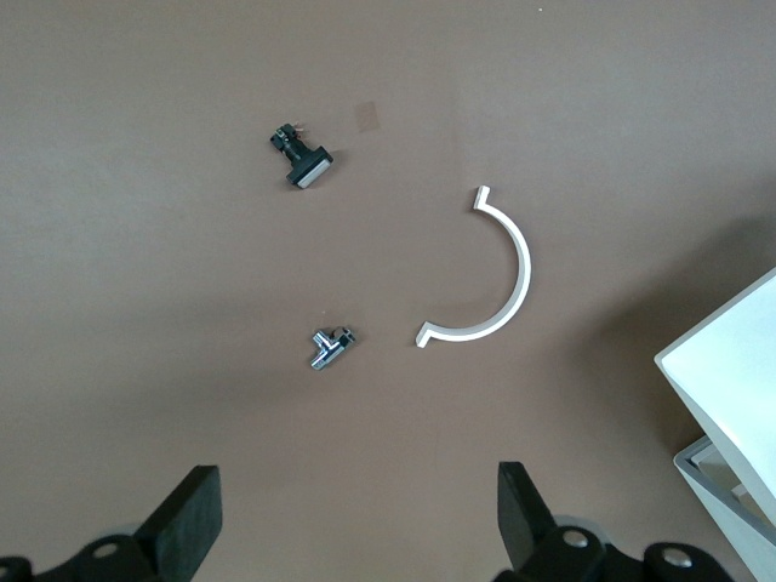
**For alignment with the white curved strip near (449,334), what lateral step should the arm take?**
Right: 75 mm

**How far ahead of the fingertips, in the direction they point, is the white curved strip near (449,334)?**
~375 mm

